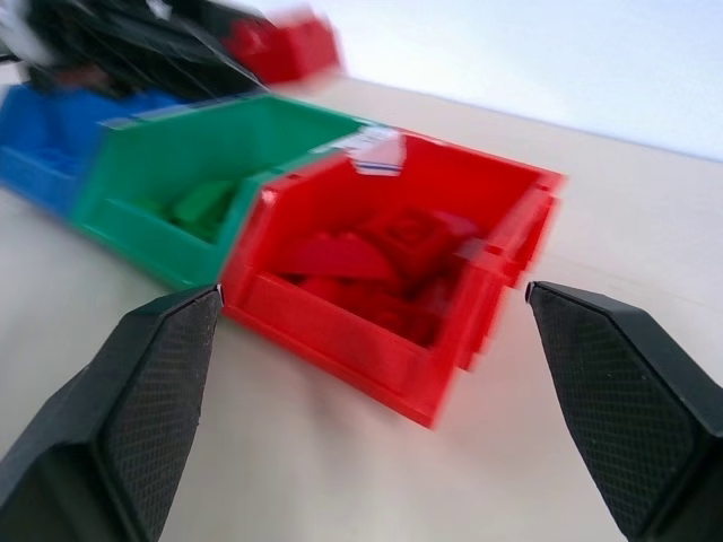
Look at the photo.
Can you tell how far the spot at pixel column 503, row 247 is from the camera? 20.1 cm.
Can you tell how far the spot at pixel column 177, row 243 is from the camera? 23.6 cm.
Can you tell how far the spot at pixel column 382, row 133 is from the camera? 29.8 cm.
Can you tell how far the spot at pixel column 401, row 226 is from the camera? 25.4 cm.
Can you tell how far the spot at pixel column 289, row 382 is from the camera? 22.4 cm.
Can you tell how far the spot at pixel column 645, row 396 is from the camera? 6.4 cm.
